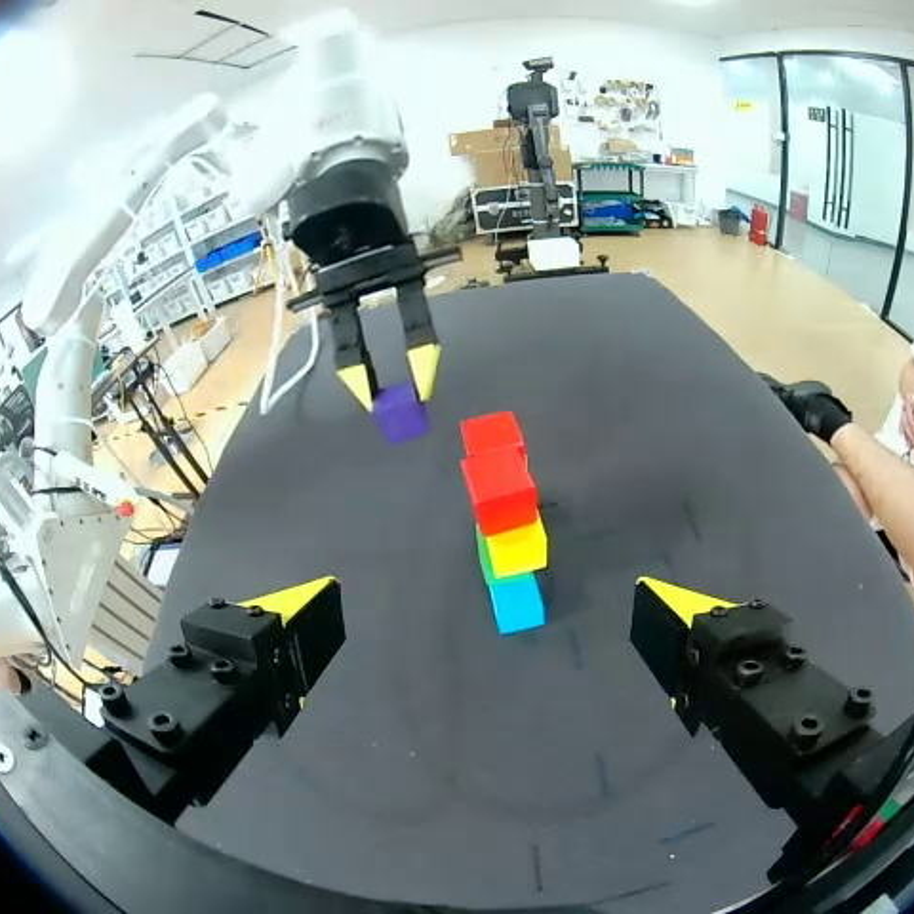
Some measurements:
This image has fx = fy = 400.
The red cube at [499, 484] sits 19.2 cm from the camera.
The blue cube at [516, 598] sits 23.7 cm from the camera.
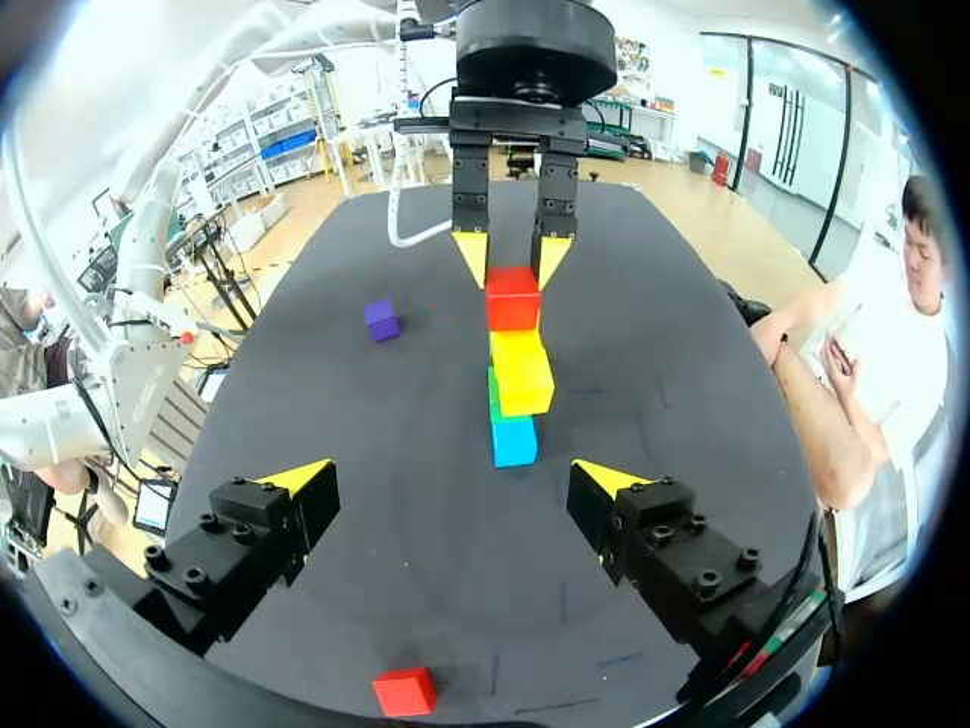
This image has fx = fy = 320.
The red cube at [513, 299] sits 18.6 cm from the camera.
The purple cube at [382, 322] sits 32.2 cm from the camera.
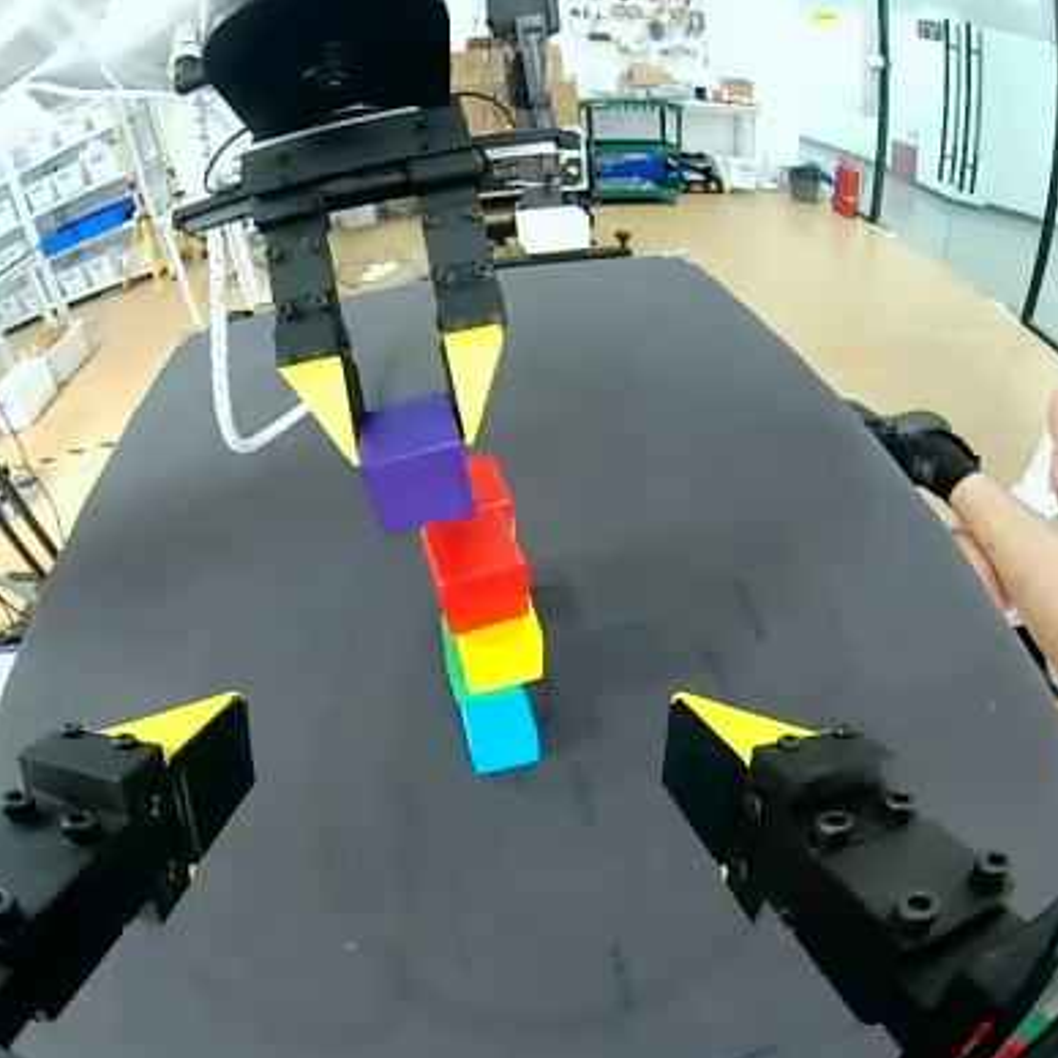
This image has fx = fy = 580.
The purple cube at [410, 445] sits 17.1 cm from the camera.
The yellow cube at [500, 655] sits 20.3 cm from the camera.
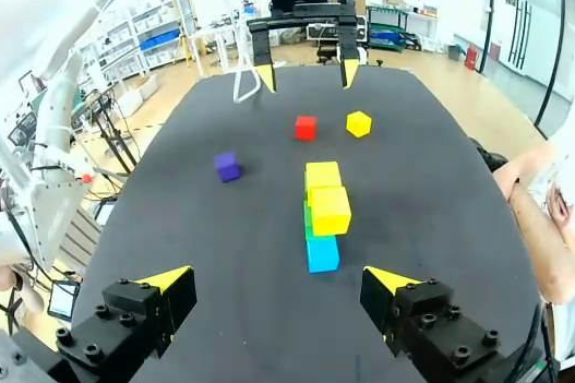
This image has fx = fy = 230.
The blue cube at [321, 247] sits 22.2 cm from the camera.
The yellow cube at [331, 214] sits 17.8 cm from the camera.
